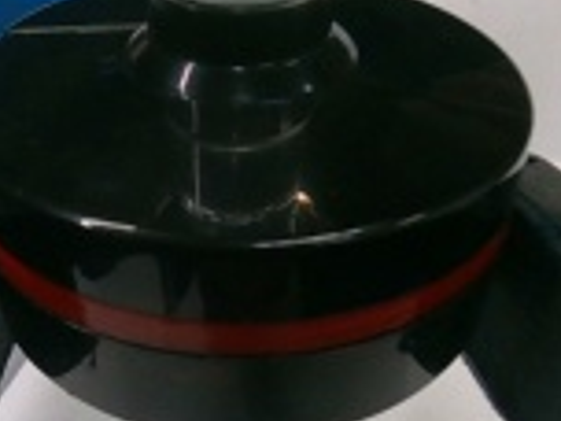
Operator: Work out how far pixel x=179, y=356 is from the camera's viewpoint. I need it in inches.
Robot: 2.8 inches
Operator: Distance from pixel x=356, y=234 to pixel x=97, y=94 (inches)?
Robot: 1.2 inches
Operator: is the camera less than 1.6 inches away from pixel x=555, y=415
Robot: no
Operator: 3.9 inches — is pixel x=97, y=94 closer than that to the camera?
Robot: yes
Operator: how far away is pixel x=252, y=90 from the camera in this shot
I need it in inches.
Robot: 3.0 inches
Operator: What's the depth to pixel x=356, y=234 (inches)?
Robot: 2.6 inches
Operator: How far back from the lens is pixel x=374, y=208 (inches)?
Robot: 2.7 inches
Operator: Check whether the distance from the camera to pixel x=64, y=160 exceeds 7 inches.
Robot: no
